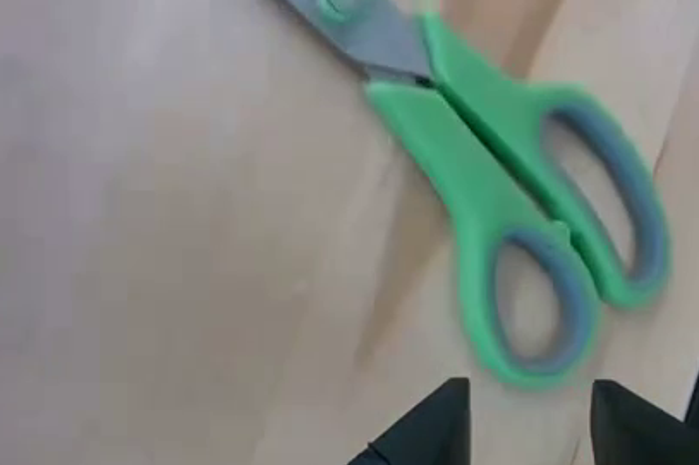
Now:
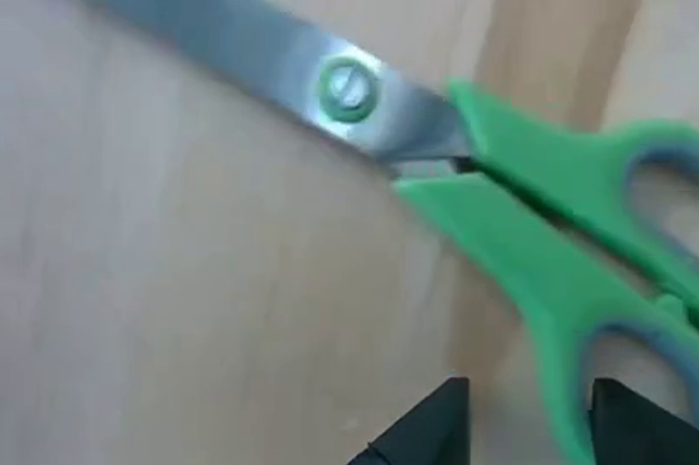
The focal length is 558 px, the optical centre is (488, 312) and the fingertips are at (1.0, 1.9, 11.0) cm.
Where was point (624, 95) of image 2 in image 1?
[544, 64]
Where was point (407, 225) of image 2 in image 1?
[369, 129]
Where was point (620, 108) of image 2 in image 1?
[541, 72]
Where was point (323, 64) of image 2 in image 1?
out of view
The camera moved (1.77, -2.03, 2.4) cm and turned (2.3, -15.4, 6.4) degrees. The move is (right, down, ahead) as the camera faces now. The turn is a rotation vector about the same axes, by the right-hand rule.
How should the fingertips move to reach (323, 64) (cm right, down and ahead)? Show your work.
In image 1: out of view, so can't triangulate
Depth ≈ 11.0 cm
Right of the camera = (x - centre x) * depth / focal length = (323 - 488) * 11.0 / 558 = -3.3 cm
Down from the camera = (y - centre y) * depth / focal length = (64 - 312) * 11.0 / 558 = -4.9 cm
Offset = (right, down, depth) - fingertips = (-3.3, -4.9, 11.0) - (1.0, 1.9, 11.0) = (-4.3, -6.8, 0.0) cm
Between the fingers? no
